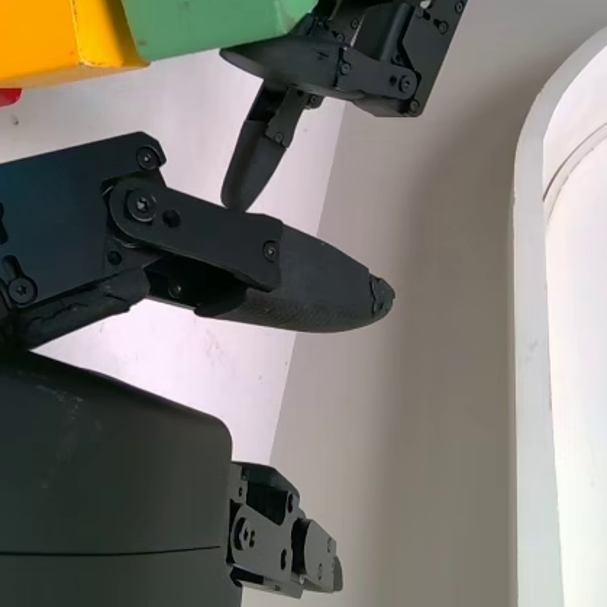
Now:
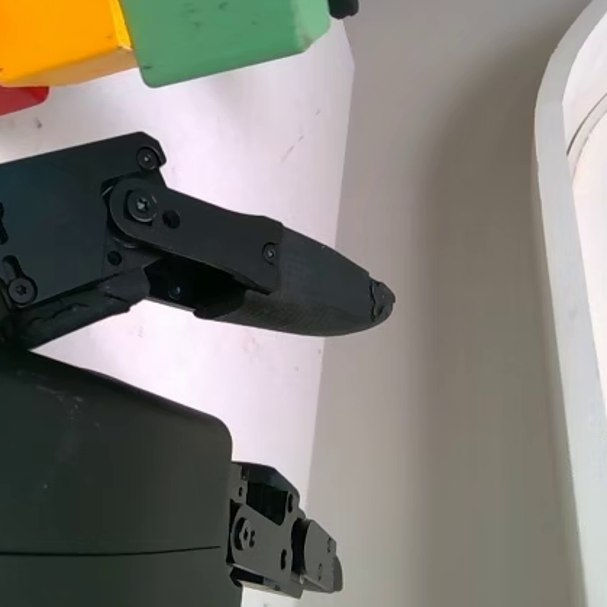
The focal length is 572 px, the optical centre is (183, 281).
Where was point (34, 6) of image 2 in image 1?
[5, 17]
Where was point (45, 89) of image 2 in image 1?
[18, 90]
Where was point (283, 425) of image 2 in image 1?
[244, 432]
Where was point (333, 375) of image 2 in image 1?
[302, 388]
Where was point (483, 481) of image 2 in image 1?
[436, 502]
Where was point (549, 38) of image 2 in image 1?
[539, 77]
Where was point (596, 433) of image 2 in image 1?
[542, 463]
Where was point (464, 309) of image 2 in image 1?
[433, 333]
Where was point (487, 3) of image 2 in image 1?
[483, 38]
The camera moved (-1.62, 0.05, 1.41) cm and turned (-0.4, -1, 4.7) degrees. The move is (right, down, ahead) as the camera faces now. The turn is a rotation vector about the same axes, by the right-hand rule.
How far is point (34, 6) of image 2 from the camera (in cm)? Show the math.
Match in image 1: (5, 17)
Lens distortion: small
With the camera's turn undone = (5, 17) rotated by (0.4, 1, -4.7) degrees = (-6, 29)
Disparity in x = -6 - 34 = -40 px
Pixels from centre = -6 - 183 = -189 px
Depth = (focal length * move right - pixels from centre * move ahead) / disparity = (572 * (-1.62) - (-189) * 1.41) / (-40) = (-926.64 - (-266.49)) / (-40) = -660.15 / (-40) = 16.5 cm
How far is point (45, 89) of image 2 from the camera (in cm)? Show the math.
Match in image 1: (18, 90)
Lens distortion: small
With the camera's turn undone = (18, 90) rotated by (0.4, 1, -4.7) degrees = (13, 100)
Disparity in x = 13 - 45 = -32 px
Pixels from centre = 13 - 183 = -170 px
Depth = (focal length * move right - pixels from centre * move ahead) / disparity = (572 * (-1.62) - (-170) * 1.41) / (-32) = (-926.64 - (-239.7)) / (-32) = -686.94 / (-32) = 21.5 cm
